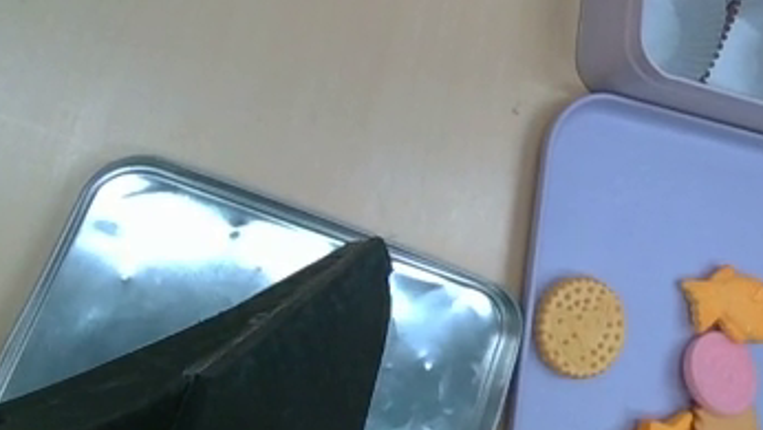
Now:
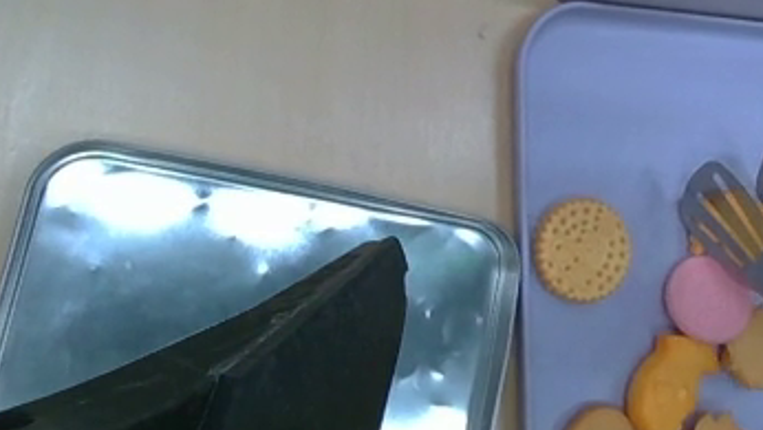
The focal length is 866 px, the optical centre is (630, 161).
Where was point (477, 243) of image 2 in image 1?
[483, 306]
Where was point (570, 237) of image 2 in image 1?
[571, 312]
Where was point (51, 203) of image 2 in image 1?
[97, 211]
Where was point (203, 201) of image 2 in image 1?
[237, 229]
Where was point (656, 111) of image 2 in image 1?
[662, 205]
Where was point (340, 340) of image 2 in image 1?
on the gripper
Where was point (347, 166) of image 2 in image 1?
[375, 216]
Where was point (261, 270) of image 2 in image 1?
hidden
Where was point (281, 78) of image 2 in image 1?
[328, 124]
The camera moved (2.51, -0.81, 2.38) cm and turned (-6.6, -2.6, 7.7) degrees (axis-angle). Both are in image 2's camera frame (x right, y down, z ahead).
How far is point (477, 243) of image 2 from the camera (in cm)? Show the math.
Match in image 1: (483, 306)
Lens distortion: small
Without the rotation = (483, 306) rotated by (6.6, 2.6, -7.7) degrees = (538, 220)
Parallax in x = 538 - 477 = 61 px
Pixels from centre = 538 - 630 = -92 px
Depth = (focal length * move right - pixels from centre * move ahead) / parallax = (866 * 2.51 - (-92) * 2.38) / 61 = (2173.66 - (-218.96)) / 61 = 2392.62 / 61 = 39.2 cm
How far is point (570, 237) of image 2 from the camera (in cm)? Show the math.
Match in image 1: (571, 312)
Lens distortion: small
Without the rotation = (571, 312) rotated by (6.6, 2.6, -7.7) degrees = (625, 215)
Parallax in x = 625 - 570 = 55 px
Pixels from centre = 625 - 630 = -5 px
Depth = (focal length * move right - pixels from centre * move ahead) / parallax = (866 * 2.51 - (-5) * 2.38) / 55 = (2173.66 - (-11.9)) / 55 = 2185.56 / 55 = 39.7 cm
